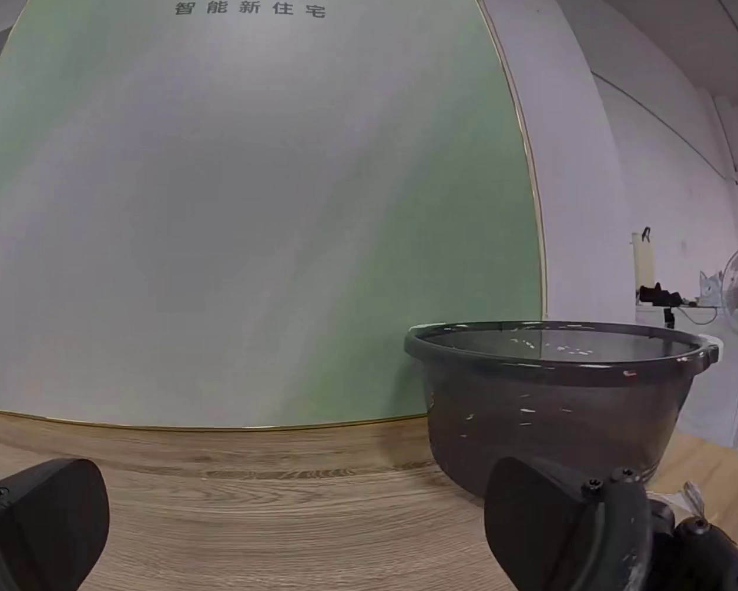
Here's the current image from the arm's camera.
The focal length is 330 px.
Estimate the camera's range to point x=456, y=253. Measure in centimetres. Depth: 56.3 centimetres.
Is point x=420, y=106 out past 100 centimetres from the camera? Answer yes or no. No.
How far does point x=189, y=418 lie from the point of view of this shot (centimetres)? That's 41.1 centimetres.
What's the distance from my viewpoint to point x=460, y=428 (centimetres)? Approximately 29.1 centimetres.
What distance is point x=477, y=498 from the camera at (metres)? 0.288 metres or so.
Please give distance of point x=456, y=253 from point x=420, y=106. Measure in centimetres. My estimate is 27.7 centimetres.
